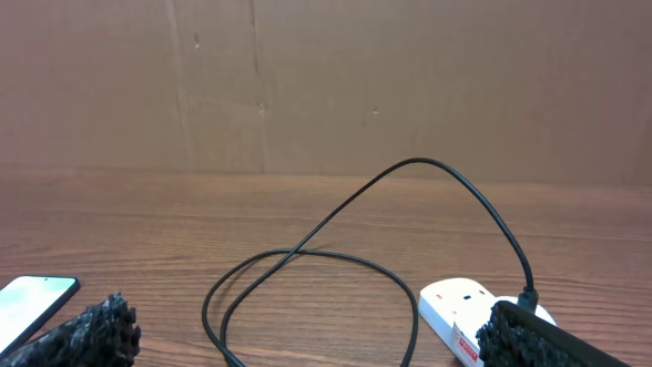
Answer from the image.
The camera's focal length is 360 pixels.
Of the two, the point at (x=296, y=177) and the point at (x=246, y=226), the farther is the point at (x=296, y=177).
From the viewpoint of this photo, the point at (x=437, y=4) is 522 mm away.
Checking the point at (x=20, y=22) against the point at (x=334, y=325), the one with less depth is the point at (x=334, y=325).
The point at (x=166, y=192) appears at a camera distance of 586 mm.
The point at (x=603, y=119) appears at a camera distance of 561 mm.
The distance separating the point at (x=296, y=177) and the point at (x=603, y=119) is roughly 492 mm.
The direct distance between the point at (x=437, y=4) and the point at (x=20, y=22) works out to 685 mm.
